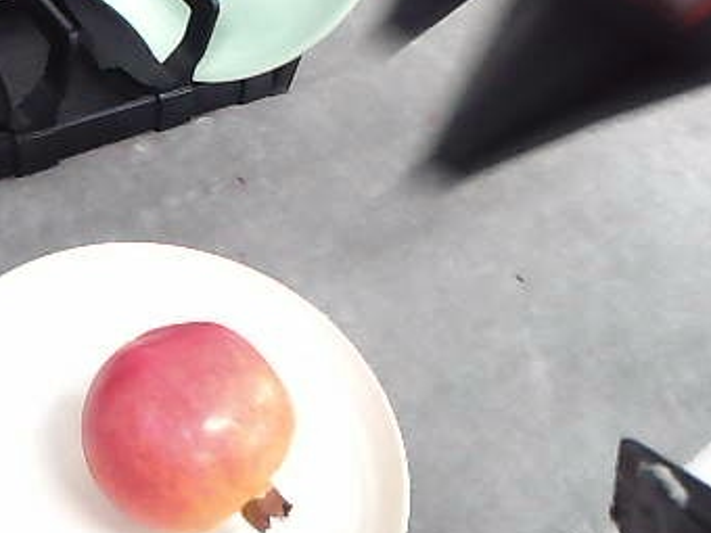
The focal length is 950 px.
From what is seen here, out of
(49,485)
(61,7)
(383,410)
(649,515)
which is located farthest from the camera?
(61,7)

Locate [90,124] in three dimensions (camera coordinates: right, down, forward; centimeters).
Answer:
(-13.8, -7.4, 48.6)

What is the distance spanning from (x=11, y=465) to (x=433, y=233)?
0.277m

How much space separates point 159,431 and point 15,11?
0.316 meters

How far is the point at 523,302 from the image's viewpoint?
0.543 metres

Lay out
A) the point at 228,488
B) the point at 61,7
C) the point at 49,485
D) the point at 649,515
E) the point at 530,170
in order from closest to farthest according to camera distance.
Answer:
the point at 649,515
the point at 228,488
the point at 49,485
the point at 61,7
the point at 530,170

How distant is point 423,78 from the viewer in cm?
65.6

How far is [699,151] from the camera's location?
0.717 meters

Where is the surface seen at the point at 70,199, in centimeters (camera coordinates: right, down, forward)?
(-14.5, -3.4, 47.1)

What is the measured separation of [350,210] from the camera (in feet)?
1.777

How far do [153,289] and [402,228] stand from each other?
0.550 ft

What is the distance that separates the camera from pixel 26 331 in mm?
396

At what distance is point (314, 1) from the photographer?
1.683 ft

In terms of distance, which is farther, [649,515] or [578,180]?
[578,180]

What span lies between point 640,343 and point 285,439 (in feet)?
0.887

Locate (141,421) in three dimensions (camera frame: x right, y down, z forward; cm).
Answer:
(-7.5, 5.4, 33.0)

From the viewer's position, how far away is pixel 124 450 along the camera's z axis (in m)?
0.330

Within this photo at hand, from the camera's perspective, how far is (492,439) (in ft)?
1.543

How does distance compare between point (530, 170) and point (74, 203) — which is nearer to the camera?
point (74, 203)

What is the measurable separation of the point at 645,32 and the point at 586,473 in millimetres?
312

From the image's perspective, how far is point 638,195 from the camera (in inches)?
25.72

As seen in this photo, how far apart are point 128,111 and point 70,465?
8.09 inches

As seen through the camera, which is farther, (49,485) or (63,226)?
(63,226)
